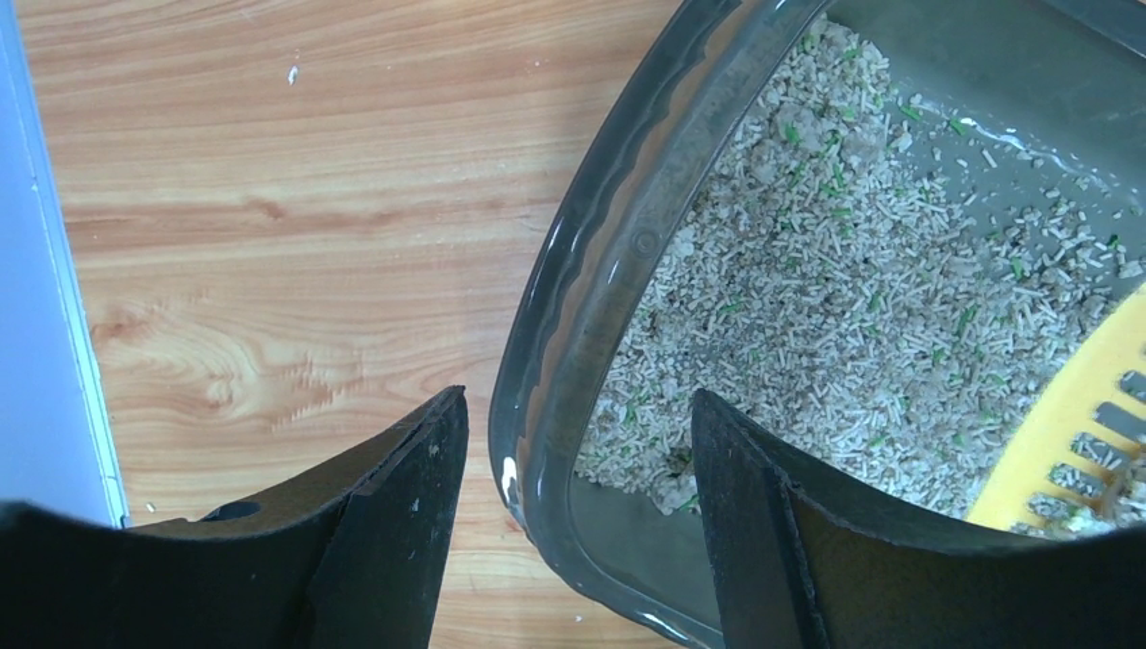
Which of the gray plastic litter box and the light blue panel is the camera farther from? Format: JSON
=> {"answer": "light blue panel"}
